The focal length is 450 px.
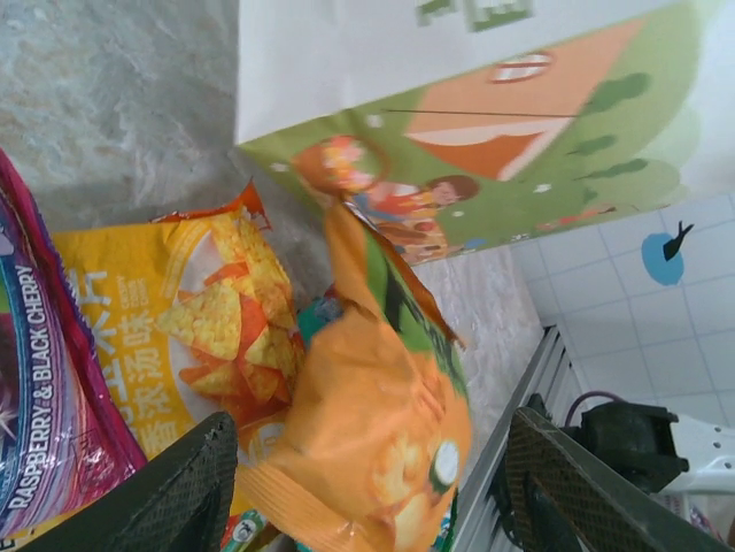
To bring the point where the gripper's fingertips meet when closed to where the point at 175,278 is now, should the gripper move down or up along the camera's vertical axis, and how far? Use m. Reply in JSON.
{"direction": "up", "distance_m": 0.033}

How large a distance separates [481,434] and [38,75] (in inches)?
17.93

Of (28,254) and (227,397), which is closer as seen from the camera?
(28,254)

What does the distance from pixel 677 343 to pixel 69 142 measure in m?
0.811

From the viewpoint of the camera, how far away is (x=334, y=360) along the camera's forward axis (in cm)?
17.6

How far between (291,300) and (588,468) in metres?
0.158

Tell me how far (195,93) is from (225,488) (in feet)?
0.888

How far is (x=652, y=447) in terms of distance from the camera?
42.6 cm

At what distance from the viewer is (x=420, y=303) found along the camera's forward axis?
0.251m

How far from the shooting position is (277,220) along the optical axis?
31.7 centimetres

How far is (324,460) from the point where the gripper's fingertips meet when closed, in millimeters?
67

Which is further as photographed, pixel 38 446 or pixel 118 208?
pixel 118 208

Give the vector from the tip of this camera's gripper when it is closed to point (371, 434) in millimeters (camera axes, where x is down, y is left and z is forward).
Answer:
(25, -1, 71)

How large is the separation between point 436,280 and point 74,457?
1.242 ft

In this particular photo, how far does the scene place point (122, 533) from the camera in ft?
0.178

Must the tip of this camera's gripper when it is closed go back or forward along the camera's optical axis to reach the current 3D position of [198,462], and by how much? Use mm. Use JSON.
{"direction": "back", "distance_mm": 21}

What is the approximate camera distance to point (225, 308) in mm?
181

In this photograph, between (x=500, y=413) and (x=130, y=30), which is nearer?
(x=130, y=30)

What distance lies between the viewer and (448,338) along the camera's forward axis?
0.262 meters

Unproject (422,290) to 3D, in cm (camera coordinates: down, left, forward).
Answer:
(0.7, -3.3, 26.6)

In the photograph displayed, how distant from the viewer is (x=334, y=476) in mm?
159

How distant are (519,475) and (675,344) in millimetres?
765

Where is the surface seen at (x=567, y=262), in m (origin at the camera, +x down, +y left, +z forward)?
(-0.026, -0.335, 0.744)

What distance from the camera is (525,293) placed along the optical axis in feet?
2.293

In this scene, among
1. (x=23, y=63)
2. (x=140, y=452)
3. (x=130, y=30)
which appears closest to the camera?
(x=140, y=452)

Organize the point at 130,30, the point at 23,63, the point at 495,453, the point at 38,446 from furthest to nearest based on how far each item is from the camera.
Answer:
the point at 495,453
the point at 130,30
the point at 23,63
the point at 38,446

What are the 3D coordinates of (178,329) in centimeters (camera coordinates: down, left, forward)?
(2.0, 7.3, 17.5)
